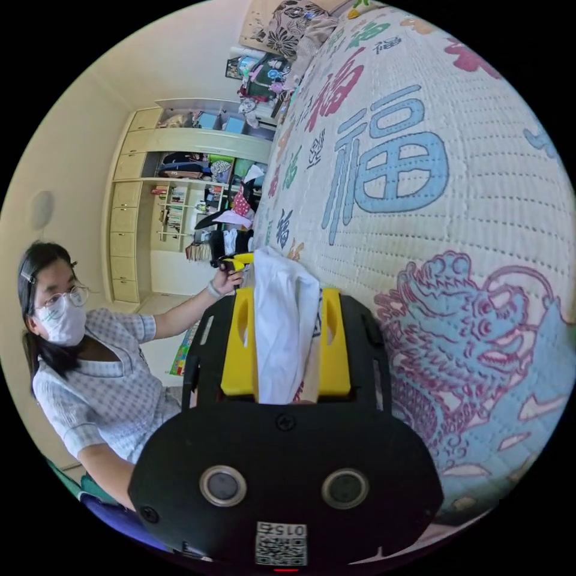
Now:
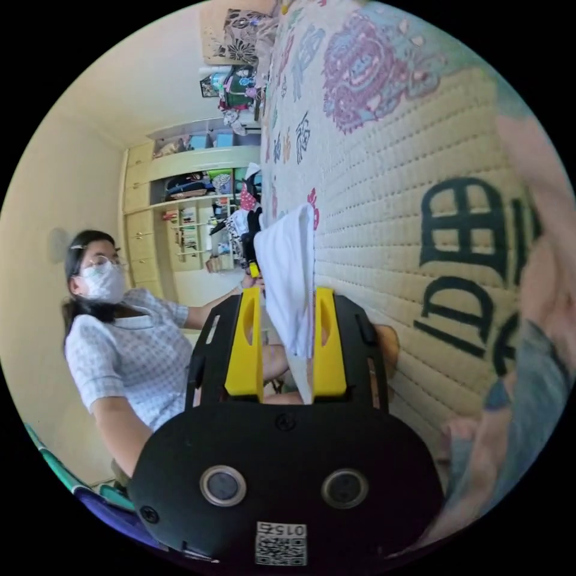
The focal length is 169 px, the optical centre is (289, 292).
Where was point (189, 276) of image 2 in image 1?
[166, 258]
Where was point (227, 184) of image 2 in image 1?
[224, 172]
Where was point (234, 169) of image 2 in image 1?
[236, 159]
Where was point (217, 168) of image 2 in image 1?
[219, 154]
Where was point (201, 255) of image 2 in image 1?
[183, 239]
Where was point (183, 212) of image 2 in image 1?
[173, 190]
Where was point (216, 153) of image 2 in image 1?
[223, 137]
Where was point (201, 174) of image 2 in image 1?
[201, 155]
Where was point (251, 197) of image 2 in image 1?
[245, 203]
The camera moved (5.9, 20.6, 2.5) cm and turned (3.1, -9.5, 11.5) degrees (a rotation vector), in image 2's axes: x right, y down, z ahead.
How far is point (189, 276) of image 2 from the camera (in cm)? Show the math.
Match in image 1: (166, 258)
Lens distortion: too large to triangulate
Estimated depth ≈ 260.0 cm
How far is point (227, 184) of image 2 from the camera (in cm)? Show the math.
Match in image 1: (224, 172)
Lens distortion: too large to triangulate
Estimated depth ≈ 190.4 cm
